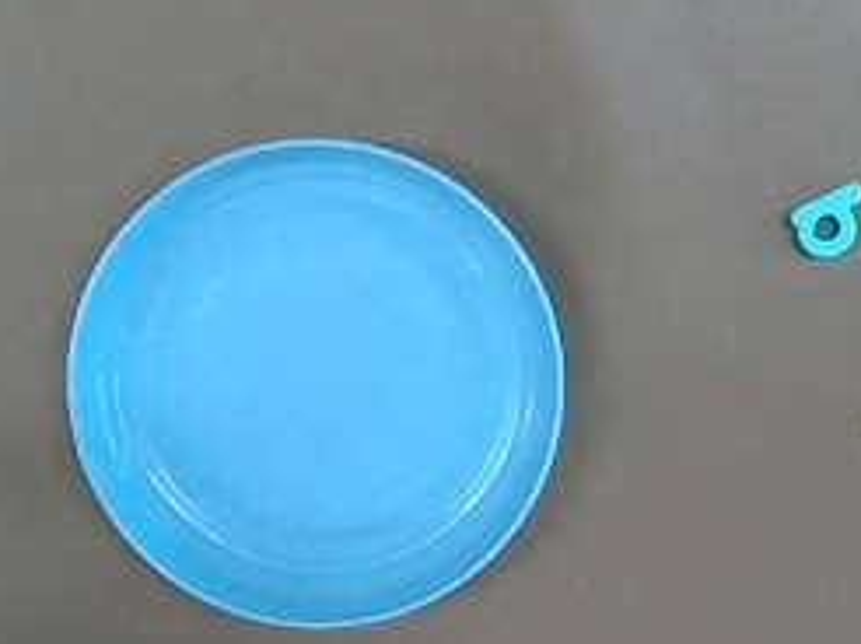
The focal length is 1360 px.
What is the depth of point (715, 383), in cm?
56.9
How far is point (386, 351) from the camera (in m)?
0.56
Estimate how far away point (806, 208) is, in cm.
55.5
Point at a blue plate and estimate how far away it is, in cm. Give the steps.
Position in the image: (316, 383)
Edge pixels: (68, 385), (565, 385)
Size in pixels = 565 - 68 = 497 px
True size ≈ 19.9 cm
Depth = focal length * true size / size in pixels = 1360 * 19.9 / 497 = 54.5 cm
